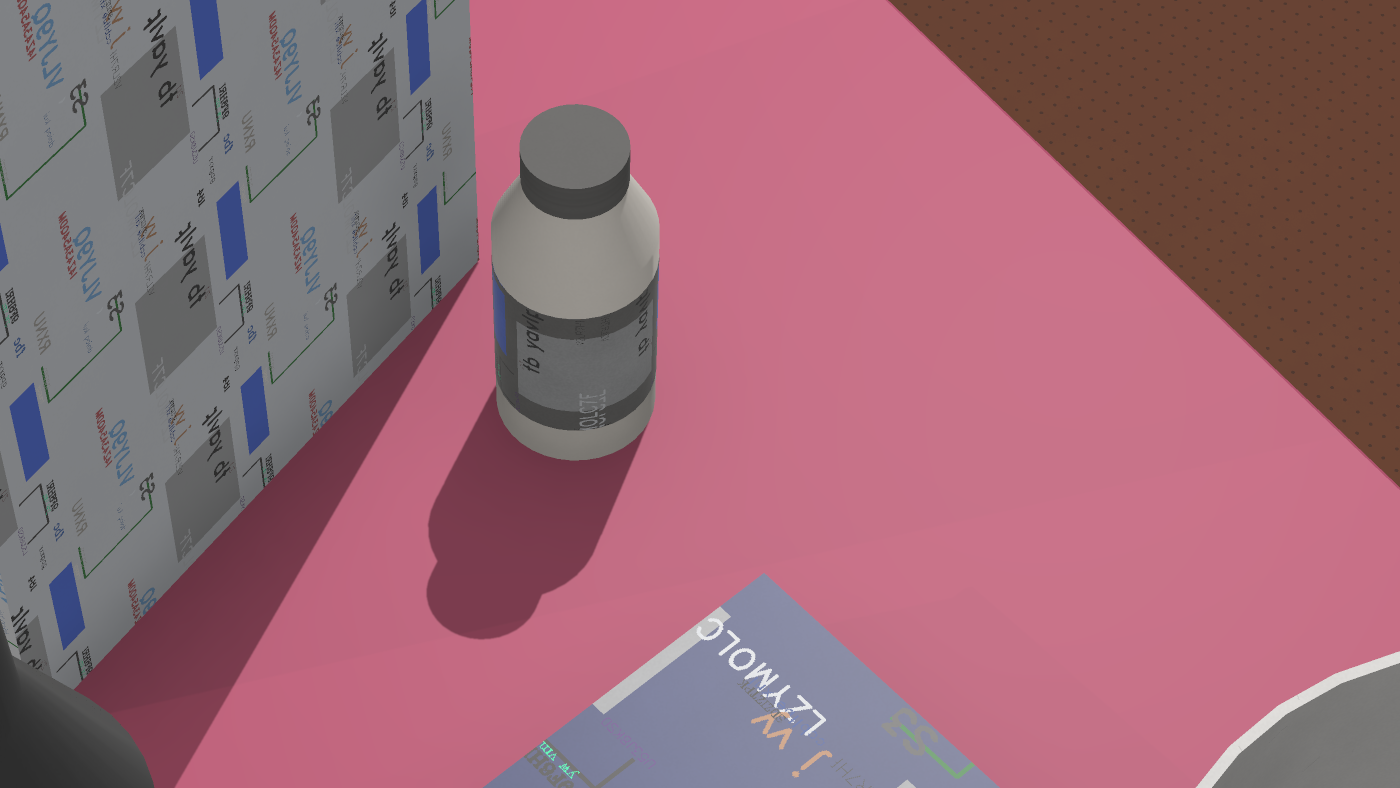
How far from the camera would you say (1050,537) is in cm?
102.7

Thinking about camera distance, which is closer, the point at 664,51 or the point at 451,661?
the point at 451,661

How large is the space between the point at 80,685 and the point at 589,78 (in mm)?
265

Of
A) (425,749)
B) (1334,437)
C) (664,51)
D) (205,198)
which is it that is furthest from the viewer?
(664,51)

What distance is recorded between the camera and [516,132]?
1.112 meters

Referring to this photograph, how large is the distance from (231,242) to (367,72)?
6.1 centimetres

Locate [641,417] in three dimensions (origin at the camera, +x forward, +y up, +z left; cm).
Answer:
(103.9, -0.7, 1.7)

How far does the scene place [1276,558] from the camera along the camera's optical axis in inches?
40.33

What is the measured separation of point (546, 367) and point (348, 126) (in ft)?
0.305

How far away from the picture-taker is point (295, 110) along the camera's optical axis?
931 millimetres

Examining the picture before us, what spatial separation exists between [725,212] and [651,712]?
0.659 feet

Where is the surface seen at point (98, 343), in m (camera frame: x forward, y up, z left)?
(0.902, 0.013, 0.152)

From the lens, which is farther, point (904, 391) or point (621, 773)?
point (904, 391)

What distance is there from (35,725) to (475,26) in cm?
46.7

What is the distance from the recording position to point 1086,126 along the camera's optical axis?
2.156 m

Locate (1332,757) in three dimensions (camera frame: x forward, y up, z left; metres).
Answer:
(0.894, -0.091, -0.159)

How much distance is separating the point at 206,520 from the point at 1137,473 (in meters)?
0.270

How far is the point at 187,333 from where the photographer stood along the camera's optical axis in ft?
3.087

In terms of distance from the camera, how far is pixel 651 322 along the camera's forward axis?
39.71 inches

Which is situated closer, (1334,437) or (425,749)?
(425,749)

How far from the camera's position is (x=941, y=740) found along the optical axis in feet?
3.120

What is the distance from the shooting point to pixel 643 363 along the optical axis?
3.340 ft

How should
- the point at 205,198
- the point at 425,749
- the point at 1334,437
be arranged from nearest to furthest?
the point at 205,198
the point at 425,749
the point at 1334,437
